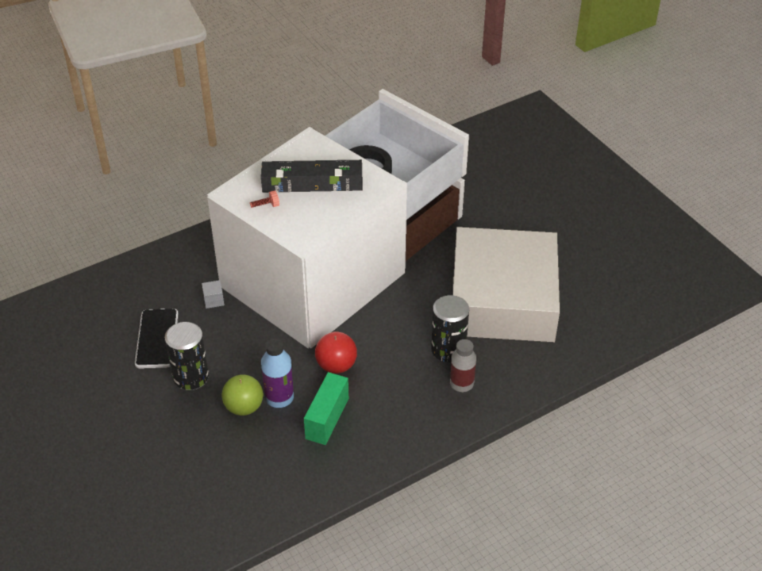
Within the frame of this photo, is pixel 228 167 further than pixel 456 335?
Yes

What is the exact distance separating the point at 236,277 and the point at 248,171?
0.207 m

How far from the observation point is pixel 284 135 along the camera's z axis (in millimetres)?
4094

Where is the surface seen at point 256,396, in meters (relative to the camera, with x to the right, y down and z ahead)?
(-0.221, 0.197, 2.048)

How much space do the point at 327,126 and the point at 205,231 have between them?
5.839 feet

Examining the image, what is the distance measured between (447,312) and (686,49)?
2775 millimetres

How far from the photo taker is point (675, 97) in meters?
4.249

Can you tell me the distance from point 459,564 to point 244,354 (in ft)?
3.350

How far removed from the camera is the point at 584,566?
289.2 centimetres

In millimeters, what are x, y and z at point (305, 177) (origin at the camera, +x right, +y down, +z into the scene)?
(-138, -199, 2119)

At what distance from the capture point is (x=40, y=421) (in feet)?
6.795

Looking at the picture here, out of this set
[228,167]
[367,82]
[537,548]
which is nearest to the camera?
[537,548]

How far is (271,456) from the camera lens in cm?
201.8

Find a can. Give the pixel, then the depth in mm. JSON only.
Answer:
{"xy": [448, 326], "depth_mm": 2091}

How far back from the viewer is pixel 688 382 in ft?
10.849

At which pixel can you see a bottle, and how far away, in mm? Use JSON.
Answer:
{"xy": [463, 366], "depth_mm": 2068}

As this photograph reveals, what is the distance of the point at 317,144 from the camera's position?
7.356ft

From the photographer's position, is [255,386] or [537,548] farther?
[537,548]

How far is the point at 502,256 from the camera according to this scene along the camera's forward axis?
224.5cm
